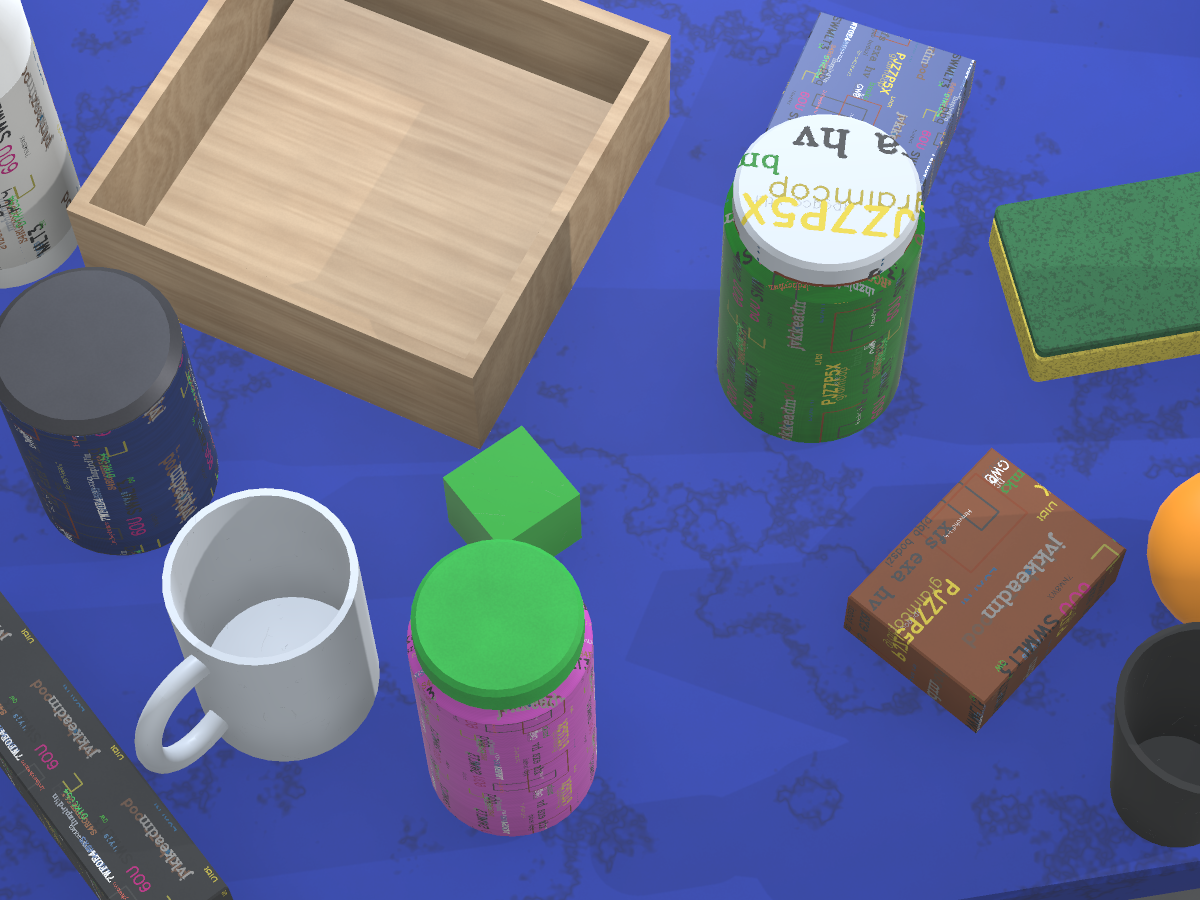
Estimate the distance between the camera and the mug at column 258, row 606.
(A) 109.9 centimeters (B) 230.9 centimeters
(A)
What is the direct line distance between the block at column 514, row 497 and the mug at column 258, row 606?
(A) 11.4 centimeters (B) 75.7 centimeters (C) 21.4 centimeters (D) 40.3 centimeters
(A)
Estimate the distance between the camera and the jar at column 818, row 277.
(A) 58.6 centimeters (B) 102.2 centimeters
(B)
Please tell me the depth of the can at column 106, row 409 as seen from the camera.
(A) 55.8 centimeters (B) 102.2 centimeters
(B)
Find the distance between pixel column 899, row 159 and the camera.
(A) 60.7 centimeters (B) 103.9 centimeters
(B)
